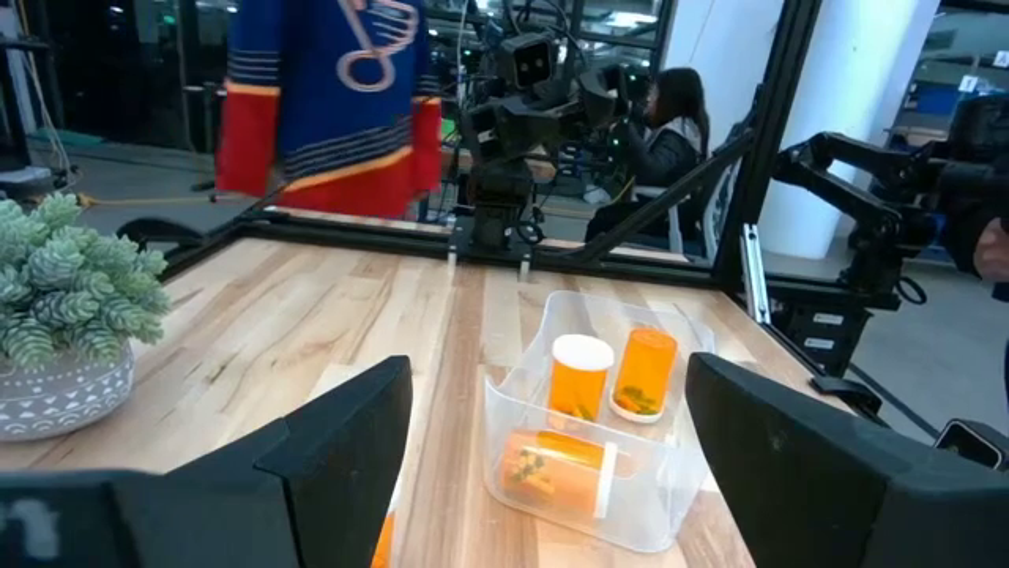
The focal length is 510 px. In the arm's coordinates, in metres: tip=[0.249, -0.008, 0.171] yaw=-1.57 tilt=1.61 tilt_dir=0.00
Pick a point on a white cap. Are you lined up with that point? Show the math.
White cap: at (584, 352)
Spot straight below the gripper: below the image
Gap right in the image ≈ 0.062 m
Gap up in the image ≈ 0.254 m
Image right, in the arm's axes = (cos(yaw), sin(yaw)) = (cos(-1.57), sin(-1.57)) = (0.001, -1.000)
Image up, in the arm's axes = (-sin(yaw), cos(yaw)) = (1.000, 0.001)
Move = gap right * image right + gap up * image up = 0.062 * (0.001, -1.000) + 0.254 * (1.000, 0.001) = (0.254, -0.062) m
Target = tip + move = (0.249, -0.008) + (0.254, -0.062) = (0.503, -0.070) m
Distance to move = sqrt(0.254^2 + (-0.062)^2) = 0.261 m
Lined up (within 0.02 m)? 0.261 >= 0.02, so no
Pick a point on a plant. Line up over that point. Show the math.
Plant: at (82, 294)
Spot straight below the gripper: below the image
Gap right in the image ≈ -0.257 m
Gap up in the image ≈ 0.188 m
Image right, in the arm's axes = (cos(yaw), sin(yaw)) = (cos(-1.57), sin(-1.57)) = (0.001, -1.000)
Image up, in the arm's axes = (-sin(yaw), cos(yaw)) = (1.000, 0.001)
Move = gap right * image right + gap up * image up = -0.257 * (0.001, -1.000) + 0.188 * (1.000, 0.001) = (0.188, 0.257) m
Target = tip + move = (0.249, -0.008) + (0.188, 0.257) = (0.437, 0.249) m
Distance to move = sqrt(0.188^2 + 0.257^2) = 0.318 m
Lined up to begin with (within 0.02 m)? 0.318 >= 0.02, so no
